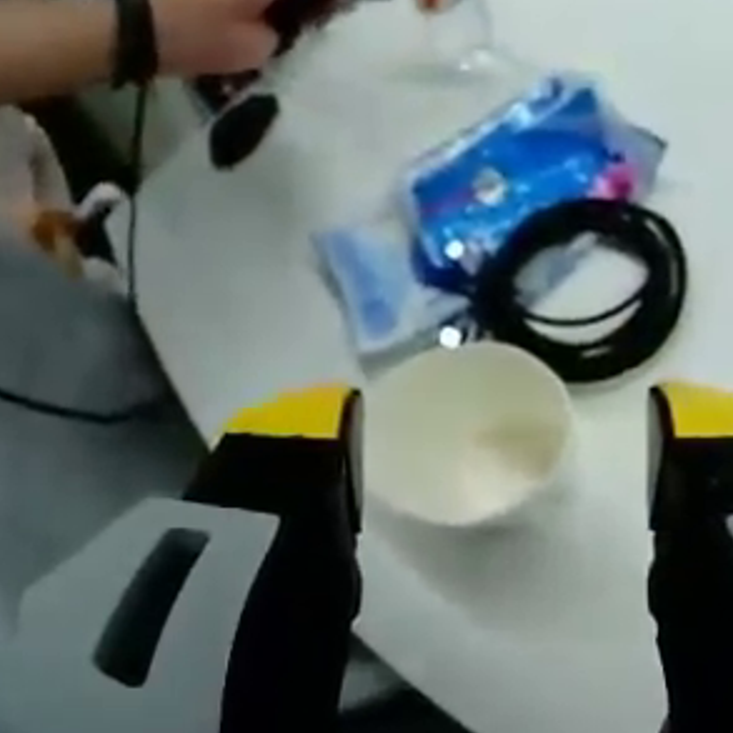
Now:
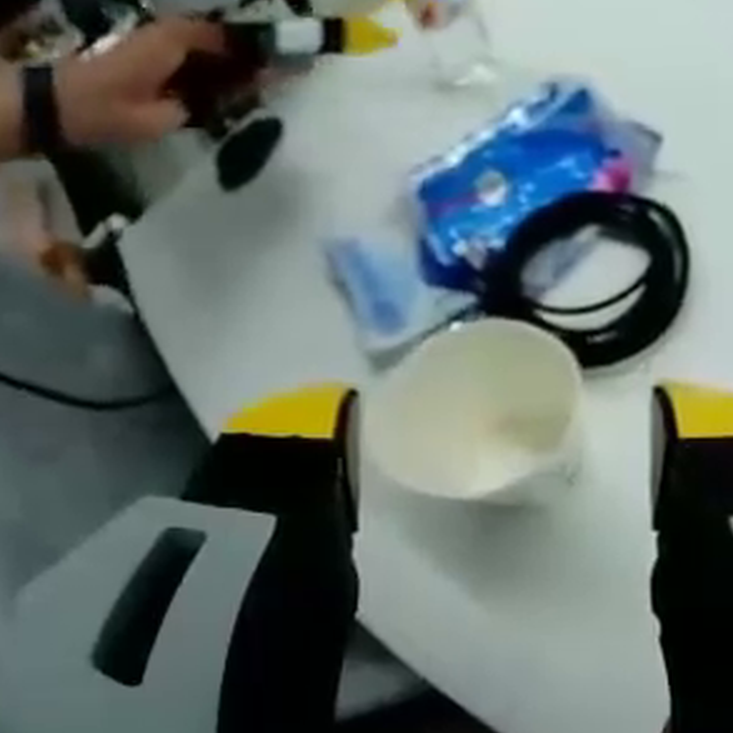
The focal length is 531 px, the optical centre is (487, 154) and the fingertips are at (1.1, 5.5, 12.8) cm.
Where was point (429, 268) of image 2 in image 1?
[422, 269]
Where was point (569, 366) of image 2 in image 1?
[558, 392]
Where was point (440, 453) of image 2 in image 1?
[430, 477]
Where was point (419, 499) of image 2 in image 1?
[410, 520]
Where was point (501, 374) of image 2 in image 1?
[492, 394]
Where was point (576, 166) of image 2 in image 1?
[578, 168]
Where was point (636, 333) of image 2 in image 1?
[630, 349]
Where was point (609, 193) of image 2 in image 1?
[607, 201]
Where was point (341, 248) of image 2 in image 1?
[333, 242]
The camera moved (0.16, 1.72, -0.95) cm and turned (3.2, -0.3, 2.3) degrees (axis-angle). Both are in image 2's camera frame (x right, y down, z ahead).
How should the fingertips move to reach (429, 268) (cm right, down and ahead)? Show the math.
Same point in image 1: (422, 269)
Lens distortion: small
Corrected for the turn = (422, 269) rotated by (-3.2, 0.3, -2.3) degrees = (429, 303)
Disparity in y = 303 - 268 = 35 px
Pixels from centre = 303 - 154 = 149 px
Depth = (focal length × move down - pixels from centre × move ahead) / disparity = (531 × 1.72 - 149 × (-0.95)) / 35 = (913.32 - (-141.55)) / 35 = 1054.87 / 35 = 30.1 cm
Right of the camera ≈ -3.4 cm
Down from the camera ≈ 6.7 cm
From the fingertips = (right, down, depth) - fingertips = (-3.4, 6.7, 30.1) - (1.1, 5.5, 12.8) = (-4.5, 1.2, 17.3) cm
Would the fingertips close on that exact spot? no
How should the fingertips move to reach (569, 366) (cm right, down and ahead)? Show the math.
Same point in image 1: (558, 392)
Lens distortion: too large to triangulate
Depth ≈ 16.4 cm
Right of the camera ≈ 2.7 cm
Down from the camera ≈ 7.0 cm
From the fingertips = (right, down, depth) - fingertips = (2.7, 7.0, 16.4) - (1.1, 5.5, 12.8) = (1.6, 1.5, 3.6) cm
Would the fingertips close on that exact spot? no
